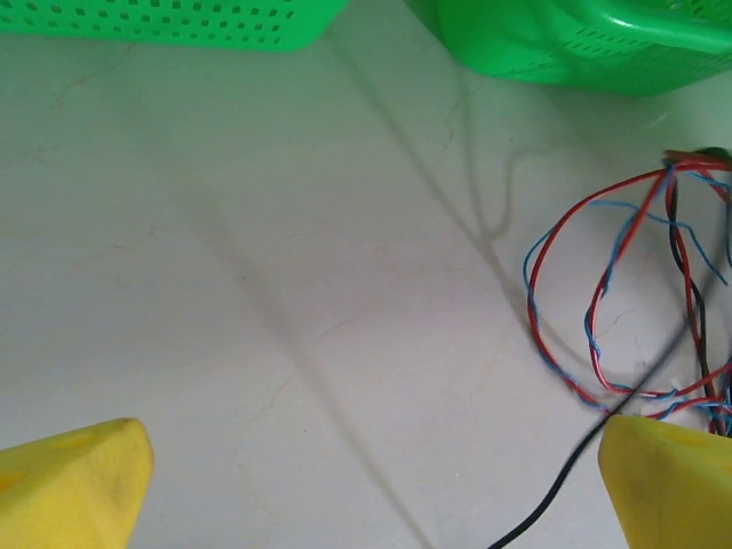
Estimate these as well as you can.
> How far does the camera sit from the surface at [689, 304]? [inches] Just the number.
12.1
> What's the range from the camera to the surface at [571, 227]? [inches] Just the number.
11.0
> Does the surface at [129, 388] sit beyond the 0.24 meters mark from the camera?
No
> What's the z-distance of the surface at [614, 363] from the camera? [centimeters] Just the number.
27.3
